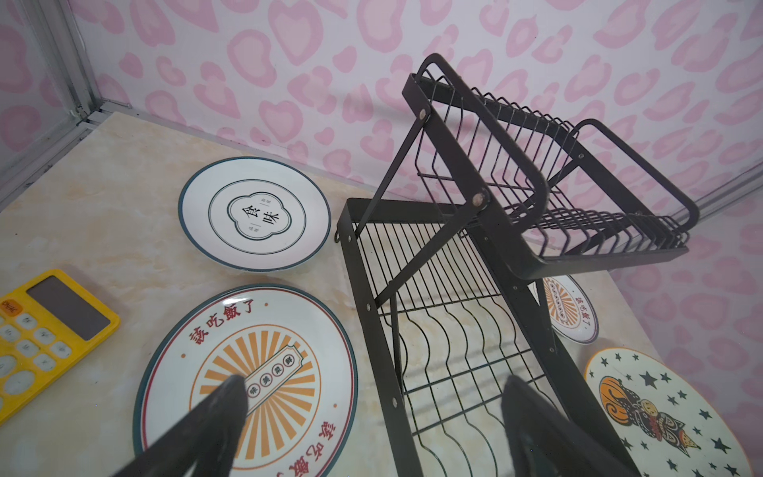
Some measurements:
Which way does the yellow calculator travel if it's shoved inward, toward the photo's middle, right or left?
right

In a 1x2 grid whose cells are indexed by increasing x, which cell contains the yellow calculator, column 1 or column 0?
column 0

